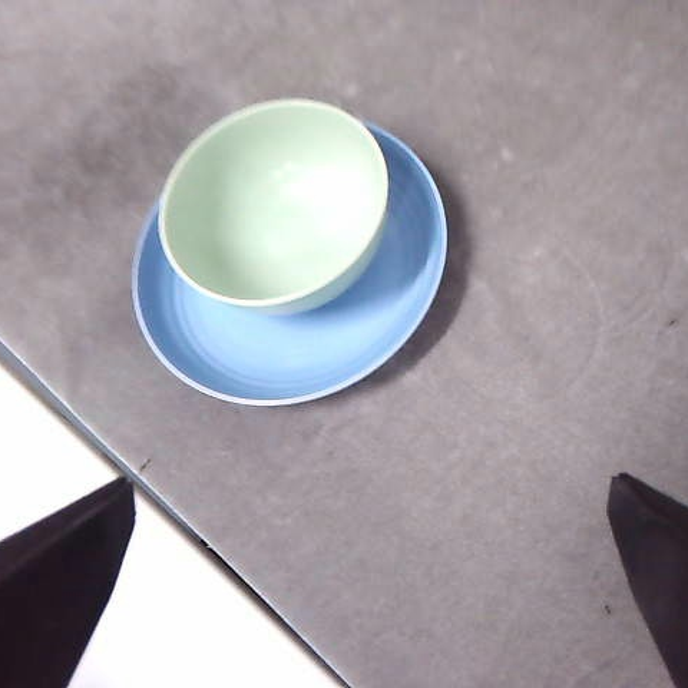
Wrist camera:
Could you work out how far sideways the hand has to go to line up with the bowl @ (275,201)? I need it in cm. 6 cm left
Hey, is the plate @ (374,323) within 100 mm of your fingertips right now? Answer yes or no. no
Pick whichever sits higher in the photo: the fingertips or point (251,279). point (251,279)
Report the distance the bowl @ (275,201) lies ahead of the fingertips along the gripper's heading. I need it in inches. 13 in
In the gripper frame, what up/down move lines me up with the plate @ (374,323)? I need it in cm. 6 cm down
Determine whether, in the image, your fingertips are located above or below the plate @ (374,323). below
